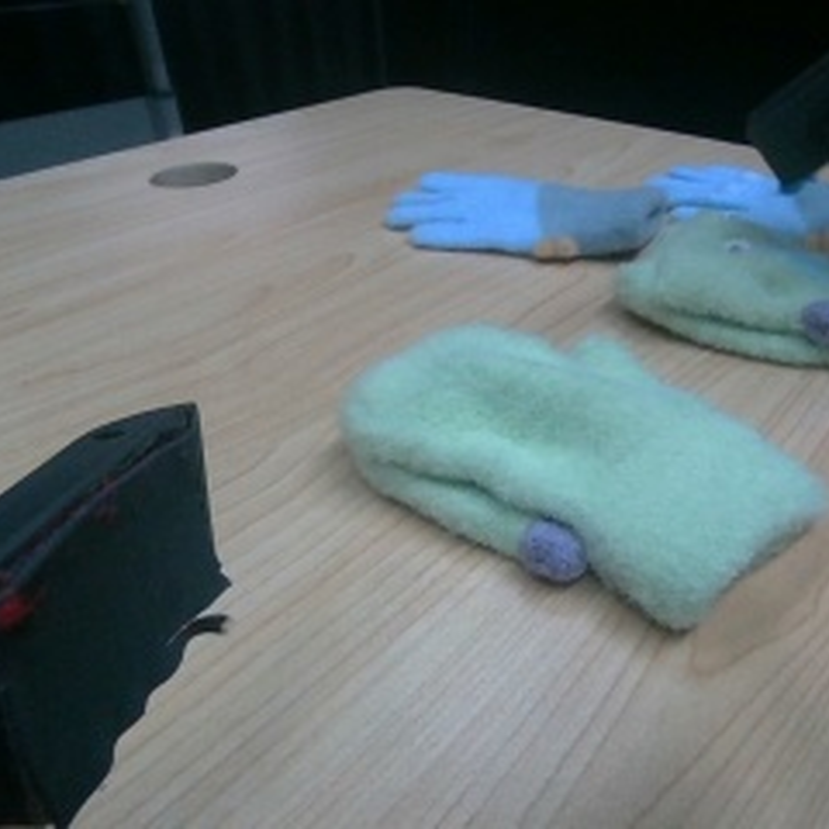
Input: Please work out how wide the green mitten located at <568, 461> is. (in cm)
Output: about 10.4 centimetres
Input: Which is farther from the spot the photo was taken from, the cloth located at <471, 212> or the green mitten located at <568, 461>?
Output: the cloth
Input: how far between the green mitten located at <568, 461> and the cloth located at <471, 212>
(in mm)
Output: about 206 millimetres
